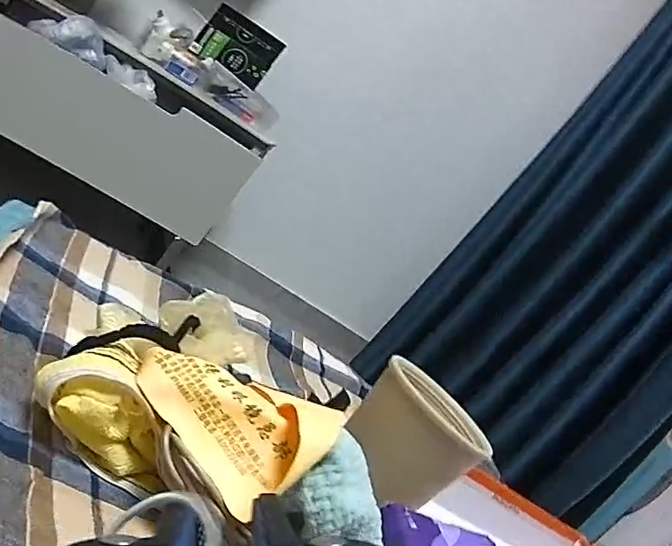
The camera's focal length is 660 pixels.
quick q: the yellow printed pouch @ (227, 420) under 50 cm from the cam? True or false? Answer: True.
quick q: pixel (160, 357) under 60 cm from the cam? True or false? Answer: True.
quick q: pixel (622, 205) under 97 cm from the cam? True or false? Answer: False.
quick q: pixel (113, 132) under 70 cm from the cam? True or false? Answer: False.
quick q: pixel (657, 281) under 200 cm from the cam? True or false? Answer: True.
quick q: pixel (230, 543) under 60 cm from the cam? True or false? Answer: True.
